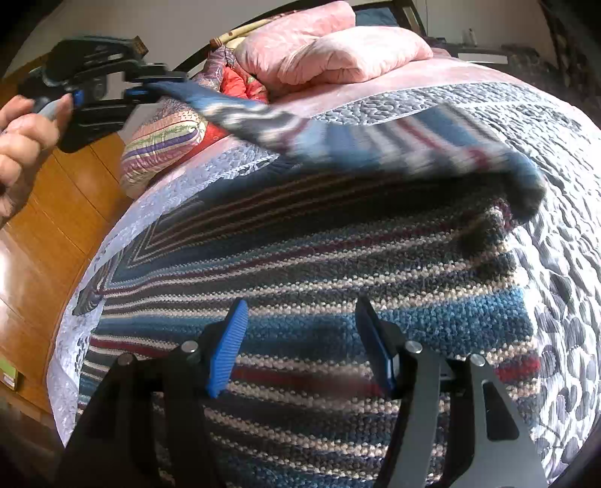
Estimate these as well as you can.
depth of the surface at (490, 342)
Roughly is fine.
8 centimeters
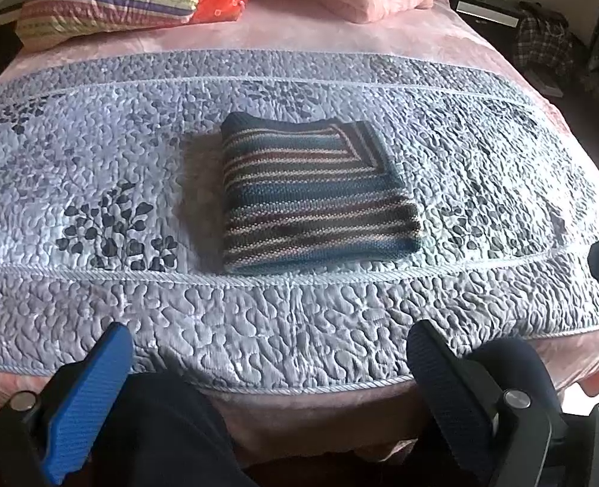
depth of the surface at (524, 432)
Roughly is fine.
5 centimeters
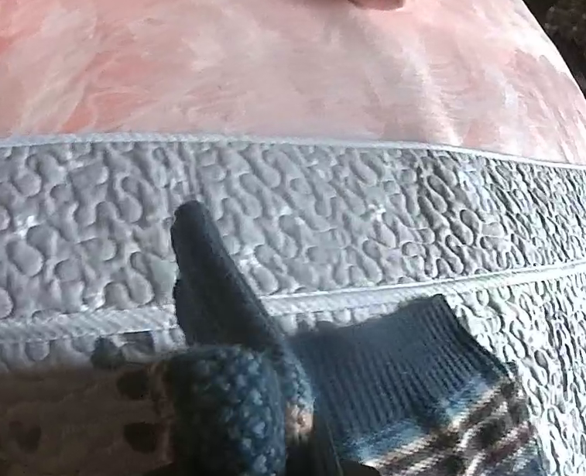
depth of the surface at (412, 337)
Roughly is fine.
38 centimeters
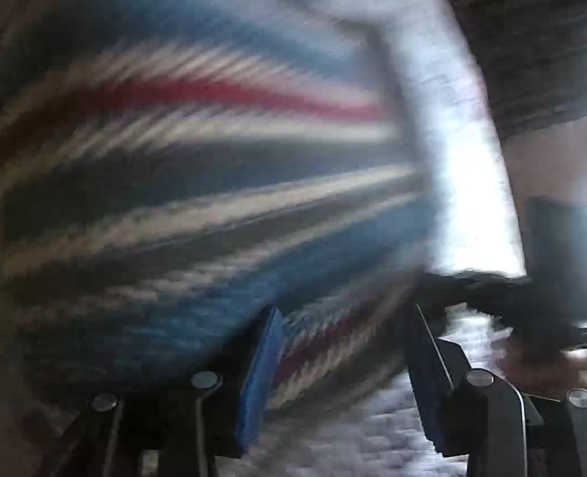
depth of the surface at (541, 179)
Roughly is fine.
172 centimeters
